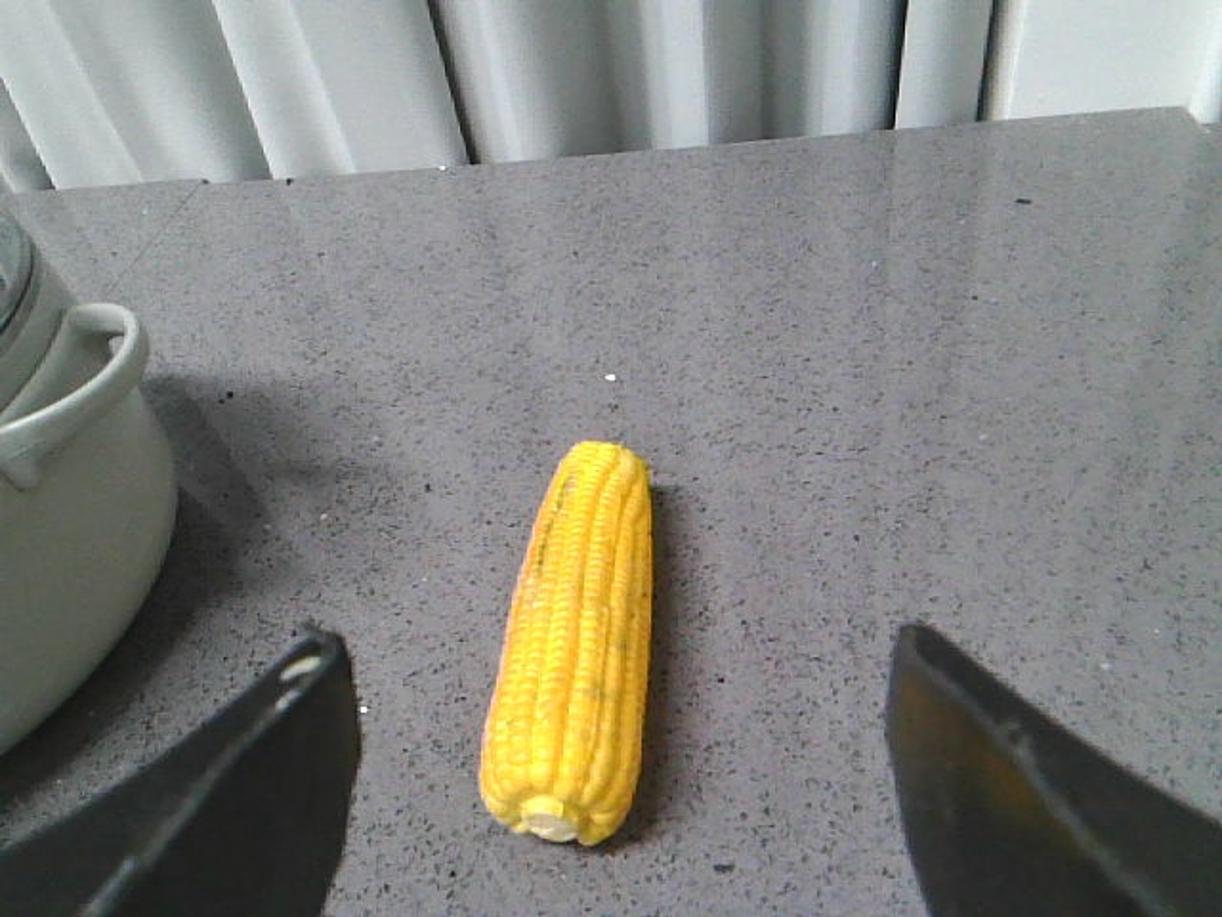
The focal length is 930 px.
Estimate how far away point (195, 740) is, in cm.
8.9
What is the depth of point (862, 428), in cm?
42.7
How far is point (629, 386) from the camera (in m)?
0.470
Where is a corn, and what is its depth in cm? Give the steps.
Pixel: (575, 639)
Opposite edges: (507, 632), (653, 650)
Size in the image = sqrt((653 - 507)^2 + (650 - 632)^2) = 147 px
Real size ≈ 5.1 cm
Distance from the camera = focal length * real size / size in the image = 930 * 5.1 / 147 = 32.3 cm
